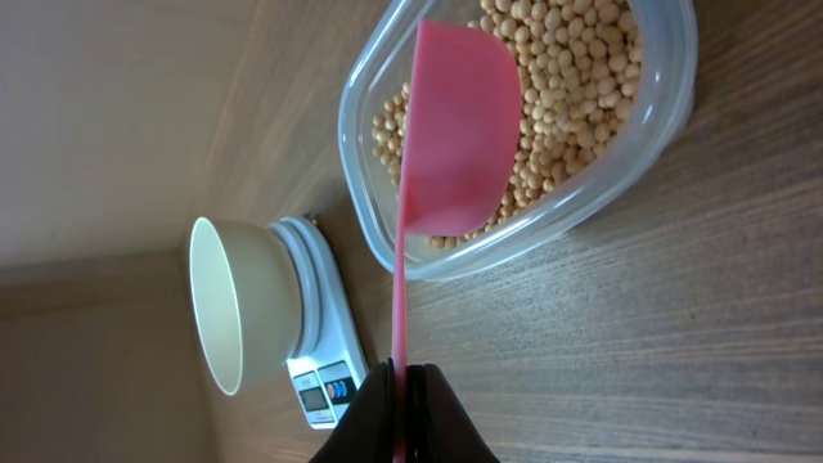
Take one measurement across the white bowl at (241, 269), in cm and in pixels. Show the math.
Real size ≈ 13.5 cm
Edge pixels: (234, 222), (259, 377)
Apparent size = √((259 − 234)² + (377 − 222)²) = 157 px
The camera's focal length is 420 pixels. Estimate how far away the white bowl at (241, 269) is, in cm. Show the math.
Distance = focal length × real size ÷ apparent size = 420 × 13.5 ÷ 157 = 36.1 cm
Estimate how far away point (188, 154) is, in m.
0.730
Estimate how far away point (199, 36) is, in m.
0.510
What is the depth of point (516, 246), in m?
0.151
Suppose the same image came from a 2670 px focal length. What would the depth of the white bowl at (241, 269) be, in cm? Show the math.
Distance = focal length × real size ÷ apparent size = 2670 × 13.5 ÷ 157 = 229.6 cm
